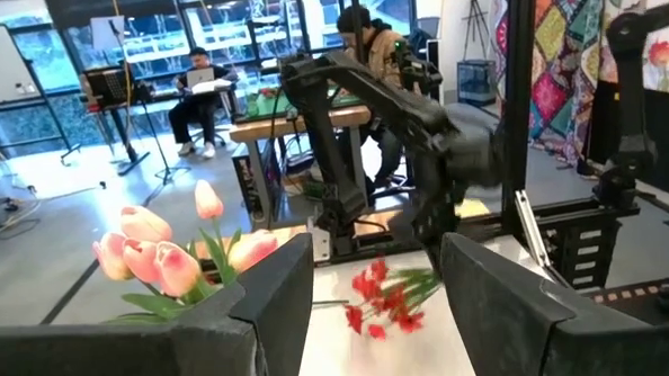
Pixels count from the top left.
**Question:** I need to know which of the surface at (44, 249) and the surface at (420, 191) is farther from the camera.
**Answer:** The surface at (44, 249).

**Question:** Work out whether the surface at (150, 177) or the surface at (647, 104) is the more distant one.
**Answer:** The surface at (150, 177).

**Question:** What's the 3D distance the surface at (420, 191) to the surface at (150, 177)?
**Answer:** Approx. 3.89 m.

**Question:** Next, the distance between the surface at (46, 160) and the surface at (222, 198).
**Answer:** Approx. 3.12 m.

